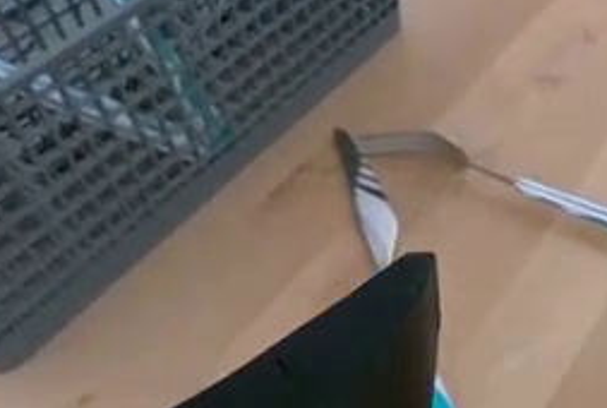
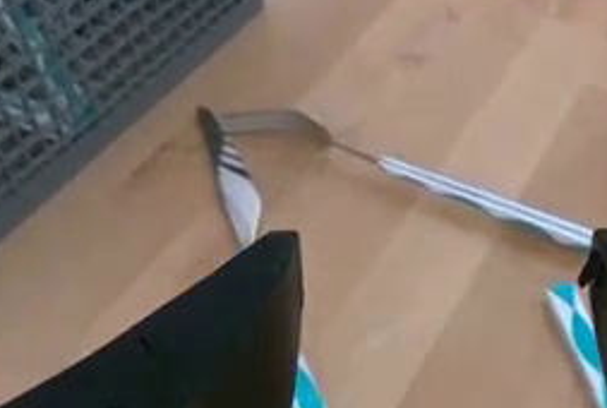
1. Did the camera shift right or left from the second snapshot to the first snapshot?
left
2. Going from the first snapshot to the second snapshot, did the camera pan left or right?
right
